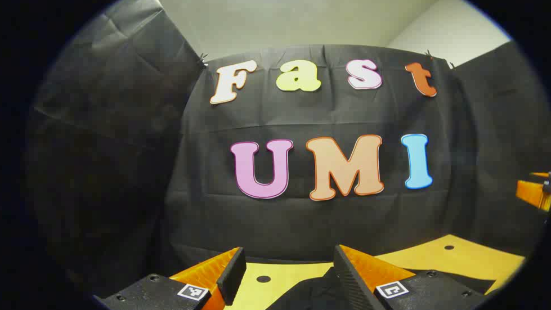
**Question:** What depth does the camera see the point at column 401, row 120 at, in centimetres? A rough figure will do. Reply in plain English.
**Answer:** The distance between the lens and the point at column 401, row 120 is 70 centimetres.

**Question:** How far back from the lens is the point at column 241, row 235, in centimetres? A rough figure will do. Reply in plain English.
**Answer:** From the viewpoint of this photo, the point at column 241, row 235 is 72 centimetres away.

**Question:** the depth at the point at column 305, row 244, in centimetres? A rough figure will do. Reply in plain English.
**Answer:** The point at column 305, row 244 sits 67 centimetres from the camera.

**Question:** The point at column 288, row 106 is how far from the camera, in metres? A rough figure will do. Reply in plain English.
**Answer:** From where the picture was taken, the point at column 288, row 106 is about 0.83 metres away.

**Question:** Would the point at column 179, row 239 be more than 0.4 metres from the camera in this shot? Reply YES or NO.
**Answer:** YES

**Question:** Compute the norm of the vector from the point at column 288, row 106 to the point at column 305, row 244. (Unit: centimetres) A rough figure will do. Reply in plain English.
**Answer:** As the crow flies, the point at column 288, row 106 to the point at column 305, row 244 is 73 centimetres.

